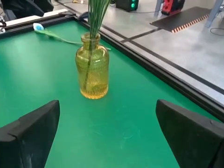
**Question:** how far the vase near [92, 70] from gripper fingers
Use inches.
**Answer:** 6.3

